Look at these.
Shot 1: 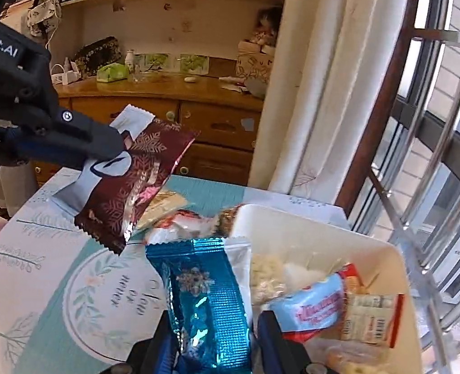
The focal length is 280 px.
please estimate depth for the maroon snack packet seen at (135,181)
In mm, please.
137 mm
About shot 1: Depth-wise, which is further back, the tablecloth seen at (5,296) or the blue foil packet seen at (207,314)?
The tablecloth
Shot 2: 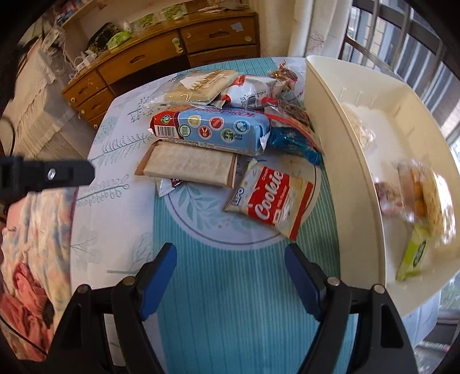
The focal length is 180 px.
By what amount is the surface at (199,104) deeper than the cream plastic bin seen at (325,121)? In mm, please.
42 mm
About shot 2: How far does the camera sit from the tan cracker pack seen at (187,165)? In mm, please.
198 mm
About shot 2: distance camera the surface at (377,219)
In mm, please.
88 mm
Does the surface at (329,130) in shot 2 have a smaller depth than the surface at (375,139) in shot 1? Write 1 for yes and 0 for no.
1
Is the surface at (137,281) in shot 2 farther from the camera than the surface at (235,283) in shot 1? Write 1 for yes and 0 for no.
0
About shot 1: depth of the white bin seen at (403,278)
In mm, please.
294 mm
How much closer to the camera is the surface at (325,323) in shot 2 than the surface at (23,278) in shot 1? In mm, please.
259 mm
